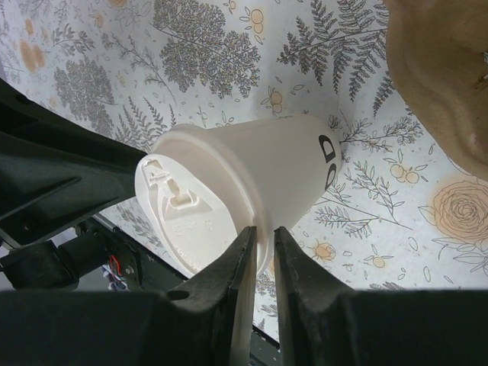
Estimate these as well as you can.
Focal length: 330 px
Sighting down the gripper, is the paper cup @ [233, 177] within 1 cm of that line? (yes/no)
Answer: No.
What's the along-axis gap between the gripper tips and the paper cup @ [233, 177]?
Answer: Roughly 0.017 m.
